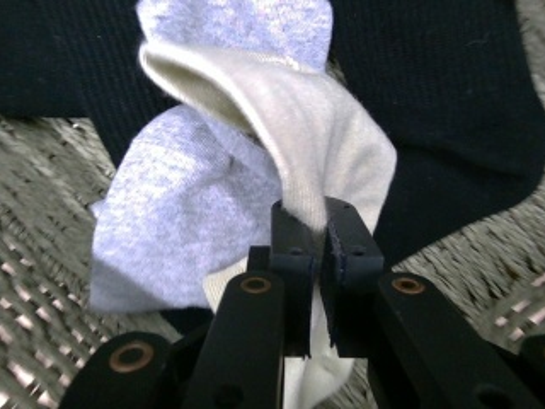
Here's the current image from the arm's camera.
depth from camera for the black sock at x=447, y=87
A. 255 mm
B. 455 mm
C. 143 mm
C.
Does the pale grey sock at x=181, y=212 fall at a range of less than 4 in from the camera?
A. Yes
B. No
B.
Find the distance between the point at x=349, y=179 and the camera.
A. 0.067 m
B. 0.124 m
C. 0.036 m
B.
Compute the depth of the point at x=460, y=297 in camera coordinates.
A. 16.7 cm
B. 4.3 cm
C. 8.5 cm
A.
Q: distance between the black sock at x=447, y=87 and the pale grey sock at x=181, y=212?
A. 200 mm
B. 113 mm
B.
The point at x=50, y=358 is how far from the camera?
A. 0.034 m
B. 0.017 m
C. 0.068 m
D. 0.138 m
D.
